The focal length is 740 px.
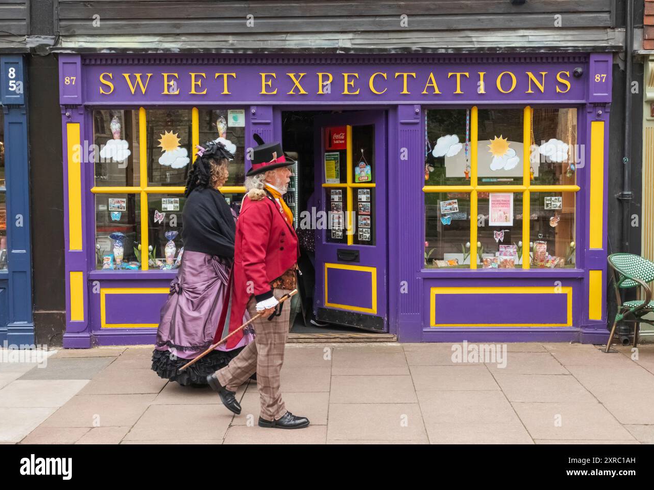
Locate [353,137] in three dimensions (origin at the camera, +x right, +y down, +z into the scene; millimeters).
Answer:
(300, -1231, 8461)

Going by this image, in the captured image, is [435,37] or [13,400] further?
[435,37]

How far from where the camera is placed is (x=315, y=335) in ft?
27.1

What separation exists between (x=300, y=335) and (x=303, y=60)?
302 centimetres

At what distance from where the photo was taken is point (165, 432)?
5.38 meters

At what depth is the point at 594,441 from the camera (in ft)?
16.8

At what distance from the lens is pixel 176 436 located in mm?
5271

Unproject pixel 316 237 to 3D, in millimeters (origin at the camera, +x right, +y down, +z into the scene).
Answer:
(-129, -96, 8875)

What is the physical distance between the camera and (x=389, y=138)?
810 cm

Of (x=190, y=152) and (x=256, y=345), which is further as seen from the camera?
(x=190, y=152)

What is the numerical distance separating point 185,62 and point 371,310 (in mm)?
3391

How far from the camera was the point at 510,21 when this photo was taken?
7892mm

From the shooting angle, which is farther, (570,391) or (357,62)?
(357,62)

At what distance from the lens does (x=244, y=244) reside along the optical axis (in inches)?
203

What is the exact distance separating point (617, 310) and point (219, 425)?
457cm

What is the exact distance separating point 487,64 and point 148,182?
3.90m

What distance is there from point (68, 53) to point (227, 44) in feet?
5.49

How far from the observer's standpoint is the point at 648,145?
7965 millimetres

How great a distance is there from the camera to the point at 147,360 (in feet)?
24.6

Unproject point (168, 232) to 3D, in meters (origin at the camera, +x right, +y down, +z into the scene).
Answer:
(-1.77, -0.13, 8.24)

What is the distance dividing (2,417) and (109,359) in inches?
72.8
